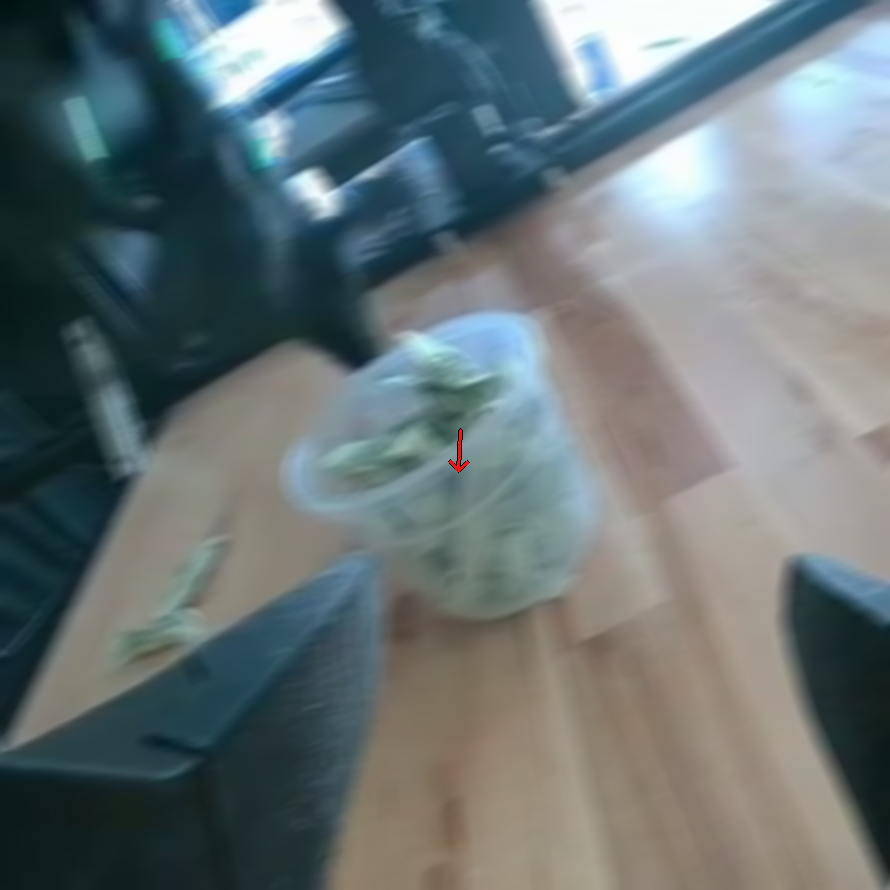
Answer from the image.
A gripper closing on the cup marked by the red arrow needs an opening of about 8.9 centimeters.
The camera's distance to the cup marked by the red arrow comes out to 26.0 centimeters.
